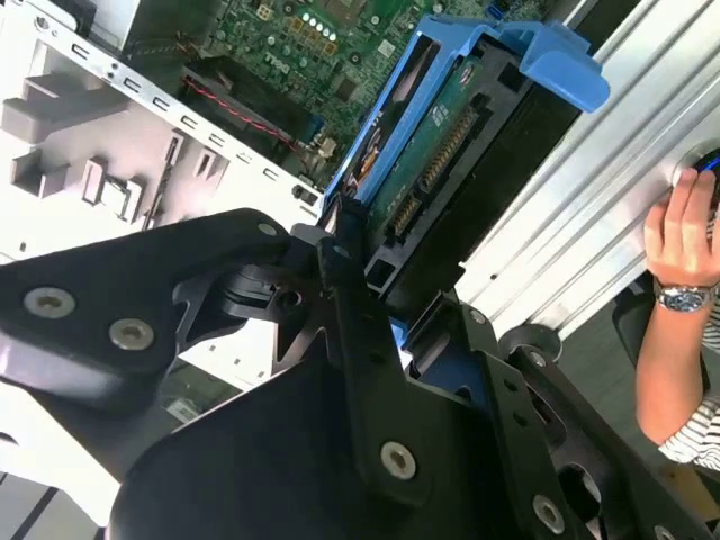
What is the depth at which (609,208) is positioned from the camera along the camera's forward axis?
499mm

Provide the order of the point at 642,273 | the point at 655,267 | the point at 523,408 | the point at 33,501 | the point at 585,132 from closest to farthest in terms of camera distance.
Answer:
the point at 523,408 → the point at 585,132 → the point at 655,267 → the point at 642,273 → the point at 33,501

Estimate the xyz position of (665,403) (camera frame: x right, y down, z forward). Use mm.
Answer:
(434, 191, 622)

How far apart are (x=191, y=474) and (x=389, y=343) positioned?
4.3 cm

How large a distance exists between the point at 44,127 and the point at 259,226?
0.352m

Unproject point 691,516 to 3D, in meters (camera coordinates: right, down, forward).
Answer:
(0.066, 0.049, 0.087)

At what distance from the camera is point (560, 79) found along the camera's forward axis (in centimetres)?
10.1

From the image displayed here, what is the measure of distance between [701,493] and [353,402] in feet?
7.872

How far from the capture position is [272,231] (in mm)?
114

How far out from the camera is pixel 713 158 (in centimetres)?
43.6

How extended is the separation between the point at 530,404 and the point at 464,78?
8.9cm

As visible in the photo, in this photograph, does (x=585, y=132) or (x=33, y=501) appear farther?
(x=33, y=501)

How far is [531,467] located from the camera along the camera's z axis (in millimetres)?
75

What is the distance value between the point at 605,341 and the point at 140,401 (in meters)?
1.883

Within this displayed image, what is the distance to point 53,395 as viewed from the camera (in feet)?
0.205

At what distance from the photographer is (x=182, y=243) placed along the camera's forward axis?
91 mm

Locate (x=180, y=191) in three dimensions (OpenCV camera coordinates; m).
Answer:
(-0.206, -0.088, 0.517)

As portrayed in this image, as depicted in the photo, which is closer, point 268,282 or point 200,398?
point 268,282

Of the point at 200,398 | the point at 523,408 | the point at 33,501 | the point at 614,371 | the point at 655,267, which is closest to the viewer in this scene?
the point at 523,408

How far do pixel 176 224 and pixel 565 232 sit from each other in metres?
0.507

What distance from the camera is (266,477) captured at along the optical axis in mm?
60

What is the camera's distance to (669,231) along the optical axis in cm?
45.1

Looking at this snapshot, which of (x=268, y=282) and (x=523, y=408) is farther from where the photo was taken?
(x=268, y=282)
